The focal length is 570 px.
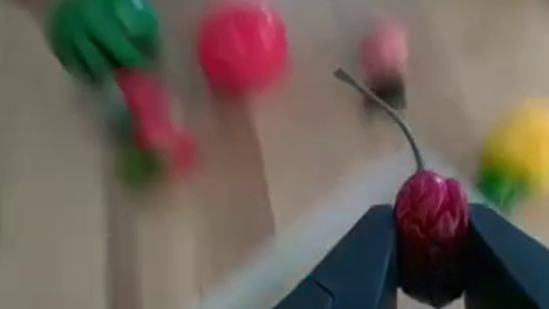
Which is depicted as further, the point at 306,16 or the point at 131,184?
the point at 306,16

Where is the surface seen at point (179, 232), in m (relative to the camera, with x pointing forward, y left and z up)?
(0.325, 0.050, -0.042)

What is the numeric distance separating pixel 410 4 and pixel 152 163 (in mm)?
212

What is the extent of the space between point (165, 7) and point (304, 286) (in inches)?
13.94

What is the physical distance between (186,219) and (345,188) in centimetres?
9.1

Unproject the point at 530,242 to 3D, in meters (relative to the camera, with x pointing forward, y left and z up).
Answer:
(0.083, -0.039, -0.014)

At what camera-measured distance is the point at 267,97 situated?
36.5cm

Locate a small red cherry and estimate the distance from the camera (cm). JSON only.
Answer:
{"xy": [431, 228], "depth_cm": 9.7}

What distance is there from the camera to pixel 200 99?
0.36 meters

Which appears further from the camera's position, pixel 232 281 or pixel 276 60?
pixel 276 60

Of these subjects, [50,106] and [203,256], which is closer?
[203,256]

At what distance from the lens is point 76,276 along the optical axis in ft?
1.03

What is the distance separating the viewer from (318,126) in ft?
1.17

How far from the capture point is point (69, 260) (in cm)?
32.0

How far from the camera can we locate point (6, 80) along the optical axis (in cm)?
37.2

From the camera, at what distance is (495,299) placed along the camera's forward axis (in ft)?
0.26

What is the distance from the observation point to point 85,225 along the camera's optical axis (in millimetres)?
328

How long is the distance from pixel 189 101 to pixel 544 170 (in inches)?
8.54
